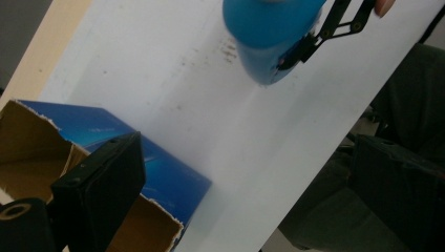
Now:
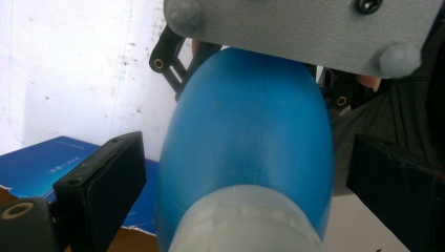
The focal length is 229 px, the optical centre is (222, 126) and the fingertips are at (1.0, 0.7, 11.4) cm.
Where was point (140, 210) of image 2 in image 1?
[159, 188]
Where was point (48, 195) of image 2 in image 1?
[88, 147]
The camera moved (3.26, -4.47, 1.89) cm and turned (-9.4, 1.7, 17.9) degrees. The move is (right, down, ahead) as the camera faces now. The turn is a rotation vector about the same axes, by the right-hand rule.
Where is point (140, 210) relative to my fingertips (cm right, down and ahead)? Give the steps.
Same point in image 1: (159, 188)
Lens distortion: small
Corrected for the turn = (159, 188) rotated by (9.4, -1.7, -17.9) degrees = (170, 167)
Disparity in y = 167 − 210 = -43 px
Pixels from centre = 167 − 126 = 41 px
Depth = (focal length × move down − pixels from centre × move ahead) / disparity = (229 × (-4.47) − 41 × 1.89) / (-43) = (-1023.63 − 77.49) / (-43) = -1101.12 / (-43) = 25.6 cm
Right of the camera ≈ -9.3 cm
Down from the camera ≈ 9.5 cm
From the fingertips = (right, down, depth) − fingertips = (-9.3, 9.5, 25.6) − (1.0, 0.7, 11.4) = (-10.3, 8.8, 14.2) cm
Between the fingers? no
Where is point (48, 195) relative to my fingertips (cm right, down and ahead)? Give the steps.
Same point in image 1: (88, 147)
Lens distortion: small
Corrected for the turn = (88, 147) rotated by (9.4, -1.7, -17.9) degrees = (88, 151)
Disparity in y = 151 − 195 = -44 px
Pixels from centre = 151 − 126 = 25 px
Depth = (focal length × move down − pixels from centre × move ahead) / disparity = (229 × (-4.47) − 25 × 1.89) / (-44) = (-1023.63 − 47.25) / (-44) = -1070.88 / (-44) = 24.3 cm
Right of the camera ≈ -18.7 cm
Down from the camera ≈ 7.5 cm
From the fingertips = (right, down, depth) − fingertips = (-18.7, 7.5, 24.3) − (1.0, 0.7, 11.4) = (-19.7, 6.8, 12.9) cm
Between the fingers? no
